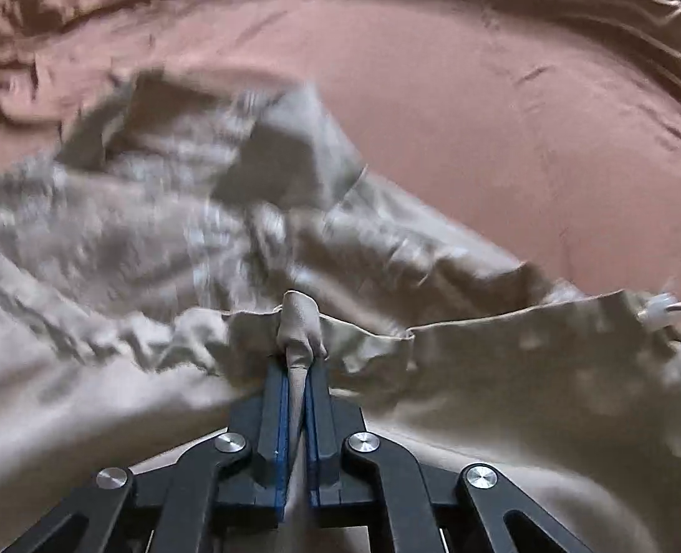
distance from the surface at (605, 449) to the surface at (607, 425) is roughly 9 millimetres
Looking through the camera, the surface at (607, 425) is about 107 millimetres away.
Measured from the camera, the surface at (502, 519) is 56 millimetres away.
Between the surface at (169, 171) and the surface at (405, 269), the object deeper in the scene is the surface at (169, 171).
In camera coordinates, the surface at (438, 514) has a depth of 65 millimetres.
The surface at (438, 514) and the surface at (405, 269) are 91 millimetres apart.
